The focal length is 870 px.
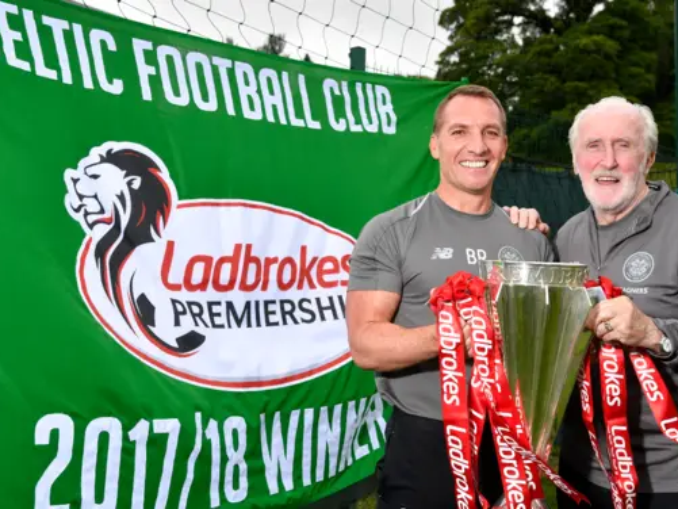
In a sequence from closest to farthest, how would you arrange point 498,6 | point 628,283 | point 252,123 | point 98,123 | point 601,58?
point 628,283, point 98,123, point 252,123, point 601,58, point 498,6

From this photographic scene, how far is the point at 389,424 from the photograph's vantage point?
97.6 inches

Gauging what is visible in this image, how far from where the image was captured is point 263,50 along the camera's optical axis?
3411 millimetres

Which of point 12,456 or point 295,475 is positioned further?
point 295,475

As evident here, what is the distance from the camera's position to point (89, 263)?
2586 millimetres

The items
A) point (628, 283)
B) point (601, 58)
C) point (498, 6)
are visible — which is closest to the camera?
point (628, 283)

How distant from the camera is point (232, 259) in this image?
2975 millimetres

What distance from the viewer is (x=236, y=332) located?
2.98 meters

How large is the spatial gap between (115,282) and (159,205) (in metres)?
0.29

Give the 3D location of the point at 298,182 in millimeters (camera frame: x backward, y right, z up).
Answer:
(-3254, -151, 270)

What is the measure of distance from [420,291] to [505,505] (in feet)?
1.97

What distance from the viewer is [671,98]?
2943cm

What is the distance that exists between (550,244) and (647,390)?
0.61 metres

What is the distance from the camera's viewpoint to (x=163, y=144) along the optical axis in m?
2.82

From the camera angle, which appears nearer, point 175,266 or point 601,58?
point 175,266

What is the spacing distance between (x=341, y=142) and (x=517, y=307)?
177cm

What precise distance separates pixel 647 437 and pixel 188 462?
4.65 ft

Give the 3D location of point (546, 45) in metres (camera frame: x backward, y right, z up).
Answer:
(-27.14, 6.44, 6.50)

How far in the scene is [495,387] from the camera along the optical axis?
6.23 ft

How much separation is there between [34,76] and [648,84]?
27030mm

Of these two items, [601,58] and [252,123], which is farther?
[601,58]

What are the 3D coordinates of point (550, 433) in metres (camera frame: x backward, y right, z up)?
(-1.94, 0.47, -0.40)

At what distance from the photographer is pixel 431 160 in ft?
12.5
